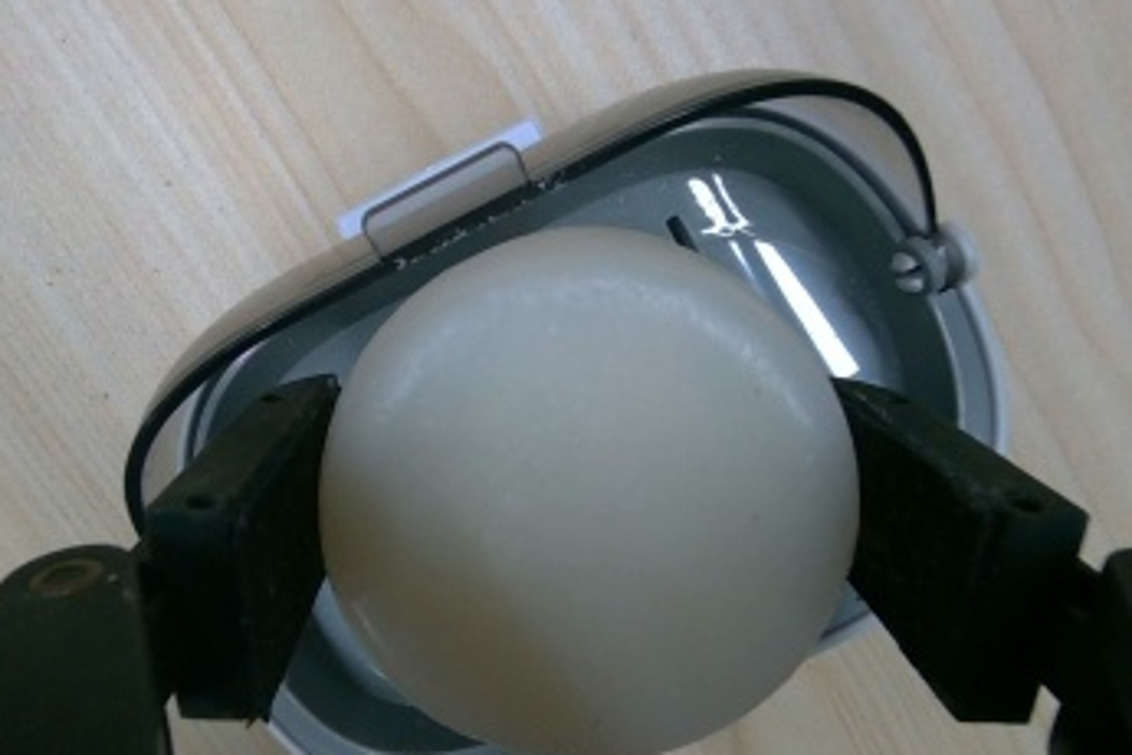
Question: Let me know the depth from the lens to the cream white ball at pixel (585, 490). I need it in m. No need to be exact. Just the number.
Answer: 0.08

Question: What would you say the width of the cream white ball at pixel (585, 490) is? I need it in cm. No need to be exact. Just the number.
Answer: 6

